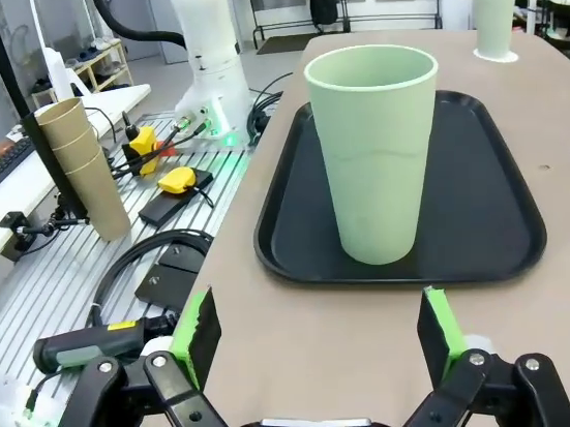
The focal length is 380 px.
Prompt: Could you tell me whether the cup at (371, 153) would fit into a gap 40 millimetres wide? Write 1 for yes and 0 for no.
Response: 0

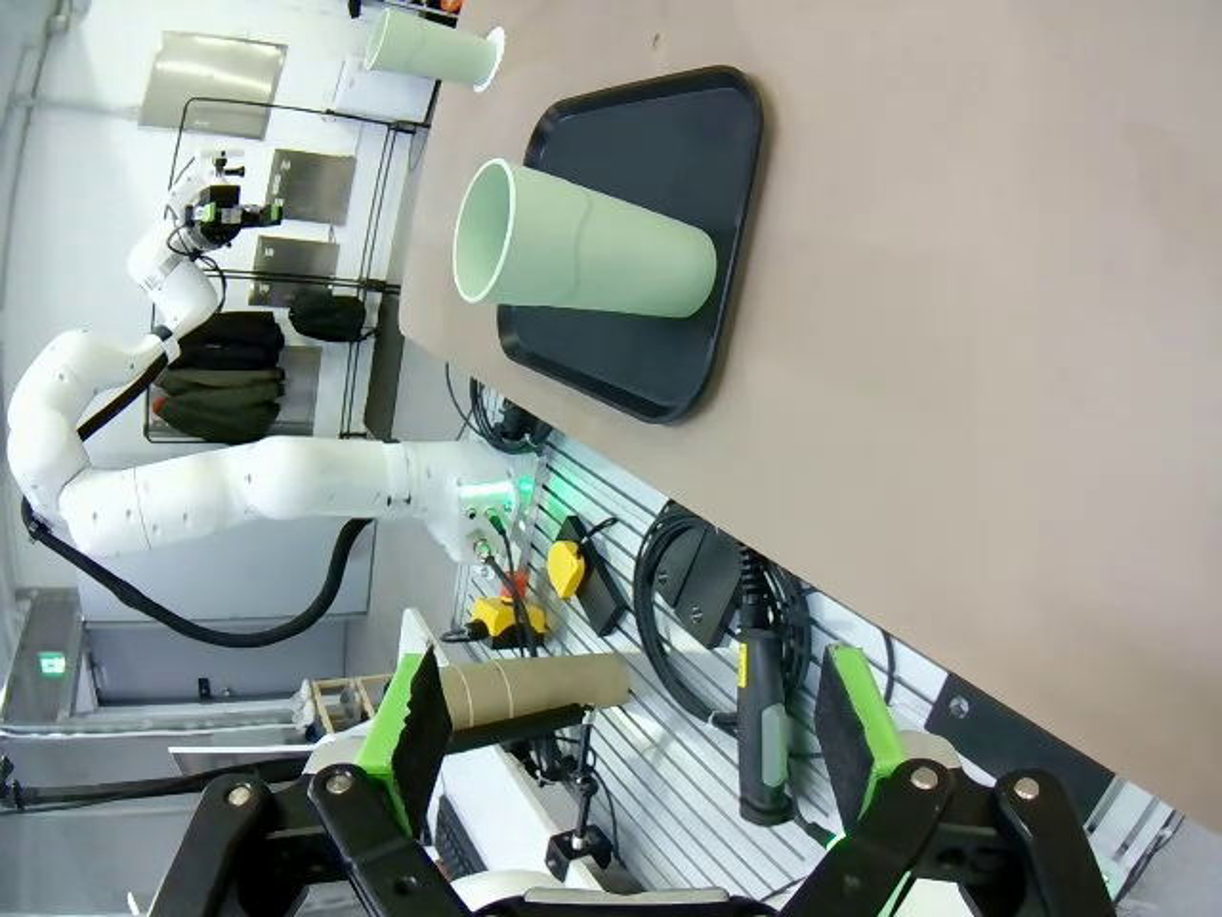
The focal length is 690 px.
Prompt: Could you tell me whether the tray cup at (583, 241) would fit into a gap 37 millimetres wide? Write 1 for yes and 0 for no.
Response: 0

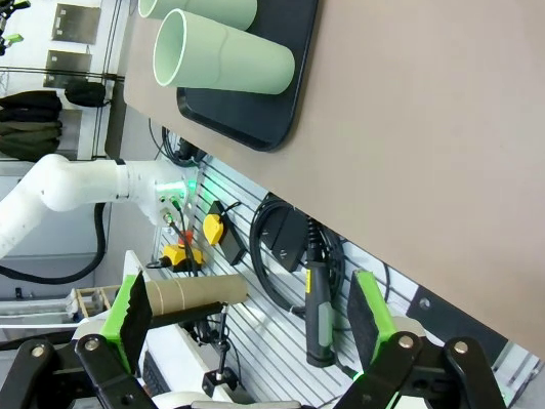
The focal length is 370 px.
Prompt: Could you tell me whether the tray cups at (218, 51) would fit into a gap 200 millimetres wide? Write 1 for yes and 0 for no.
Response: 1

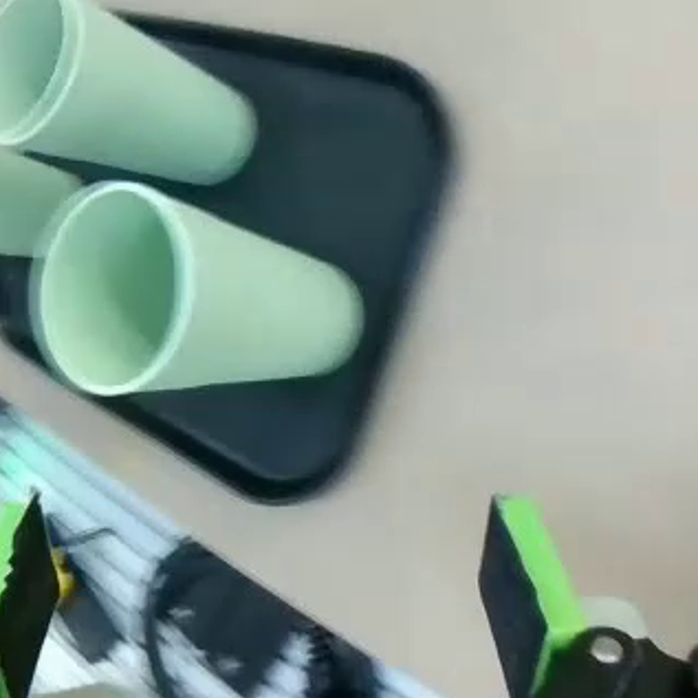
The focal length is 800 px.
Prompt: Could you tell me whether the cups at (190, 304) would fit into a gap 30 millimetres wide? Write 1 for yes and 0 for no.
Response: 0

